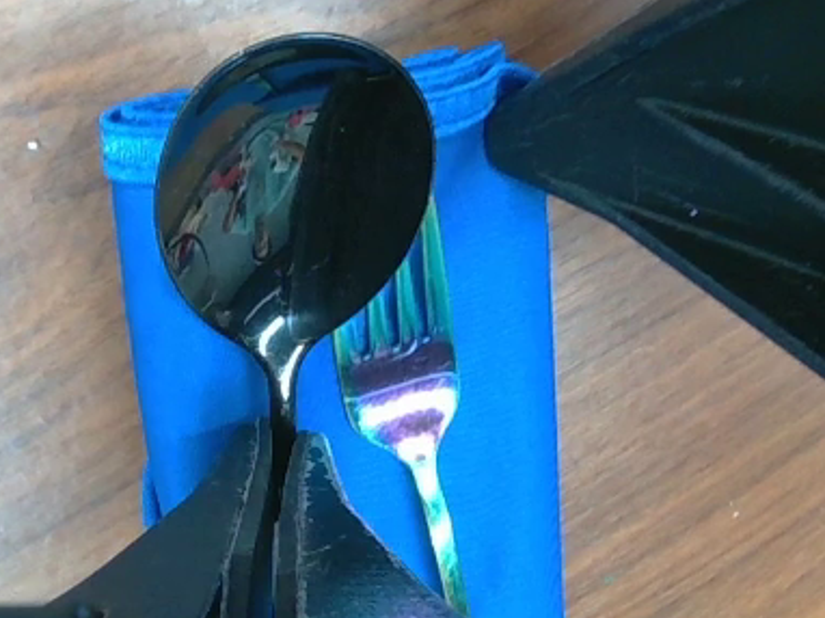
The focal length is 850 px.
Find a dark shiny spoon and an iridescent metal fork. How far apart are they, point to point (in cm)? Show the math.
Dark shiny spoon: pixel (299, 158), depth ≈ 11.4 cm
Iridescent metal fork: pixel (394, 353), depth ≈ 16.3 cm
Offset in the image plane ≈ 3.3 cm
Depth offset = 16.3 - 11.4 = 4.9 cm
Total distance = sqrt(offset in the image plane^2 + depth offset^2) = sqrt(3.3^2 + 4.9^2) = 5.9 cm
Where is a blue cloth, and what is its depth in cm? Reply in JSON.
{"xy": [197, 385], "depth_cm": 14.6}
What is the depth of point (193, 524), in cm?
9.6
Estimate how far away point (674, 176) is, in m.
0.129
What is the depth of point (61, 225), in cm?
15.2
